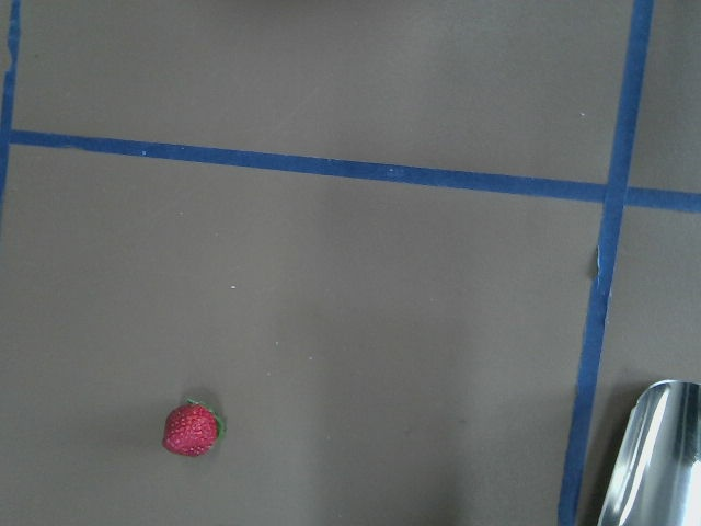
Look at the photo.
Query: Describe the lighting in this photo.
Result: Dim, with soft shadows
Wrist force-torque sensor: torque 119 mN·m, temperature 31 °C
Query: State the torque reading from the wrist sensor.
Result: The wrist sensor reads a torque of 119 mN·m.
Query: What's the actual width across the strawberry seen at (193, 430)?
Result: Around 3.3 cm across.
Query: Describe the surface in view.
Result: Plain grey-brown surface with blue tape lines
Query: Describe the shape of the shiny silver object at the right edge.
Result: Rounded and cylinder-like
